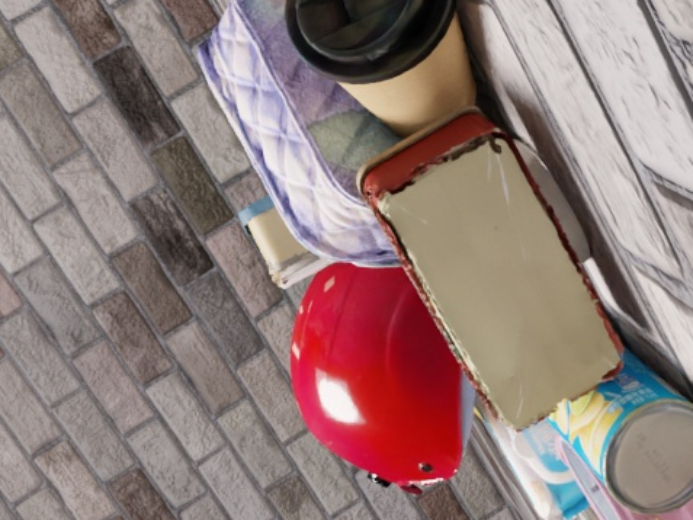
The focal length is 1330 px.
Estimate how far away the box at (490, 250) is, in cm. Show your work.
Endpoints: (421, 132), (574, 398)
Actual size ≈ 17.1 cm
Apparent size = √((574 − 421)² + (398 − 132)²) = 307 px
Distance = focal length × actual size ÷ apparent size = 1330 × 17.1 ÷ 307 = 74.1 cm
